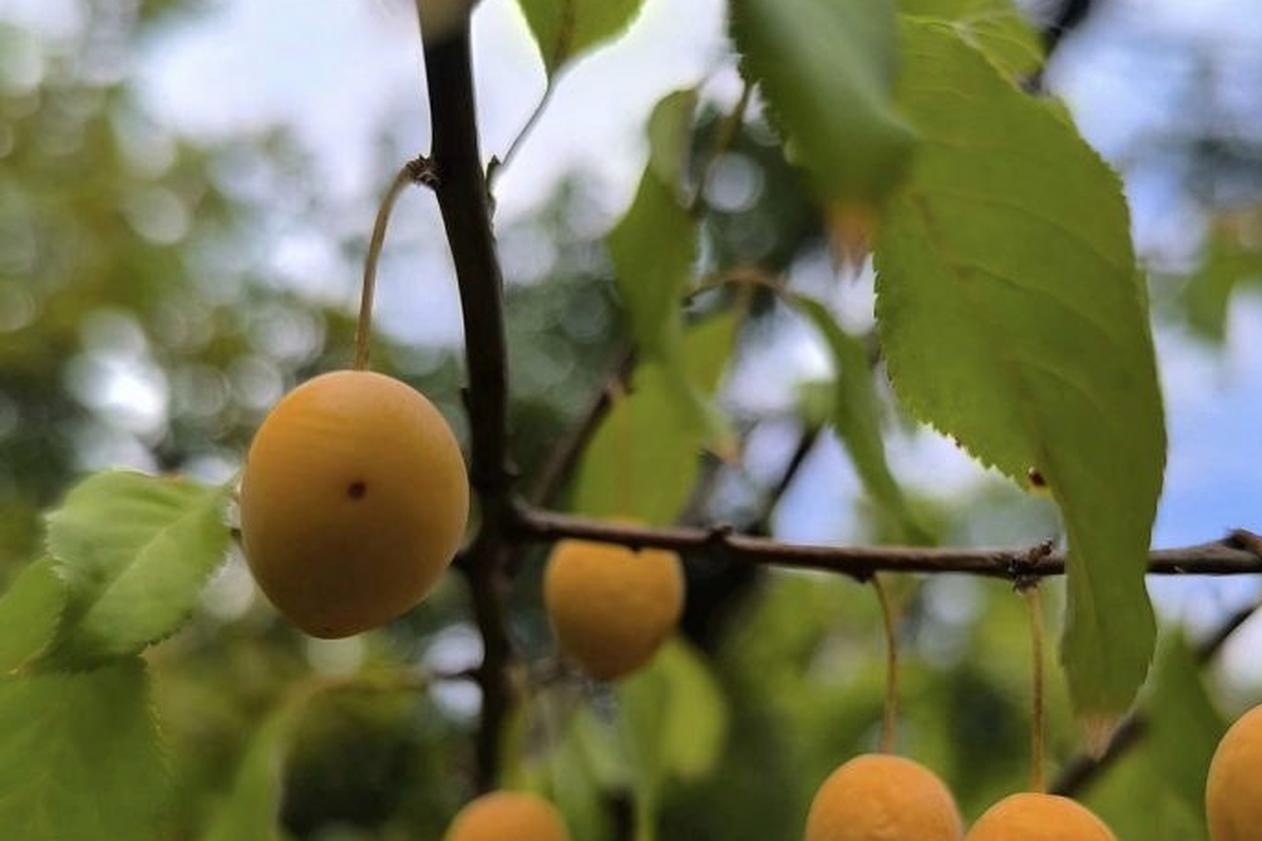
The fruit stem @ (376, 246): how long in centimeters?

1.9 cm.

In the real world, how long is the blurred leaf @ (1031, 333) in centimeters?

5.7 cm.

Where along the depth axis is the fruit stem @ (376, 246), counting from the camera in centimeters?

16.4 cm.

